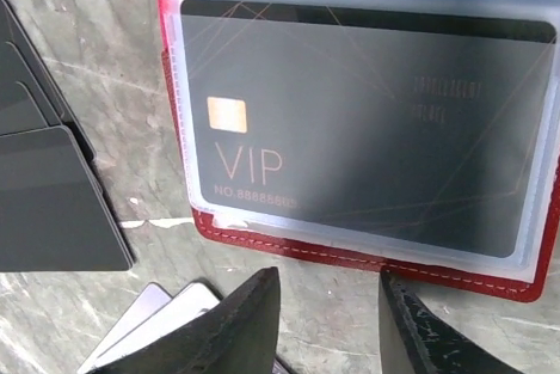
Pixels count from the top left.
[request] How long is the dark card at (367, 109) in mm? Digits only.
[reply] 85
